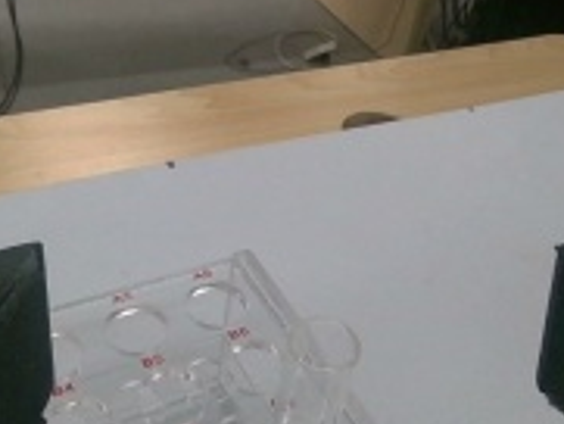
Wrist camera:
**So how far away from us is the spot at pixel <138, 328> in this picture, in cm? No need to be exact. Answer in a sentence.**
Looking through the camera, the spot at pixel <138, 328> is about 18 centimeters away.

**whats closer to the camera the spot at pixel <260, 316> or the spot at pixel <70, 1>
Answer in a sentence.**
In this photo, of the spot at pixel <260, 316> and the spot at pixel <70, 1>, the one closer to the camera is the spot at pixel <260, 316>.

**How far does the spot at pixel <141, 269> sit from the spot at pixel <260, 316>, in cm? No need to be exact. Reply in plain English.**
Straight-line distance, the spot at pixel <260, 316> to the spot at pixel <141, 269>: 12 centimeters.

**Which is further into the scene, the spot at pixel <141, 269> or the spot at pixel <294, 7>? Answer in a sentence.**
From the camera's viewpoint, the farther of the spot at pixel <141, 269> and the spot at pixel <294, 7> is the spot at pixel <294, 7>.

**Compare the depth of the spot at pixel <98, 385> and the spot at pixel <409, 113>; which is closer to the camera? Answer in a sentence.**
In this photo, of the spot at pixel <98, 385> and the spot at pixel <409, 113>, the one closer to the camera is the spot at pixel <98, 385>.

